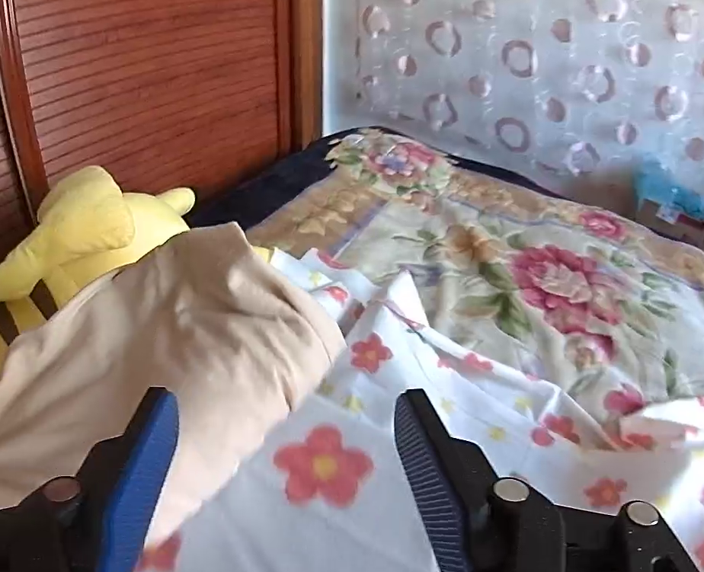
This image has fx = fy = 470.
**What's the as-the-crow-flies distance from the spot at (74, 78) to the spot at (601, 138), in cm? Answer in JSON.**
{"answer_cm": 165.6}

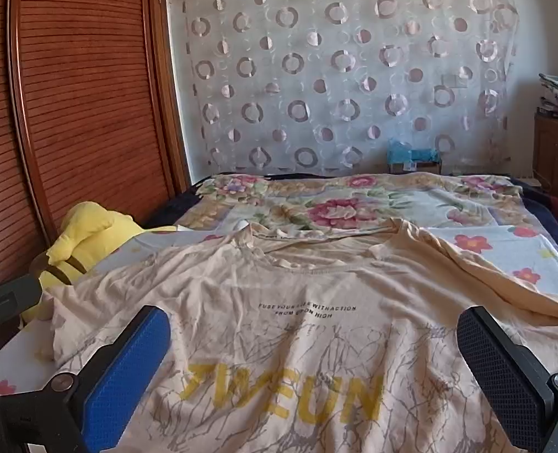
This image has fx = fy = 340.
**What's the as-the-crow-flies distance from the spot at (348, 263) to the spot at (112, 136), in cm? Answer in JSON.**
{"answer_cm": 99.9}

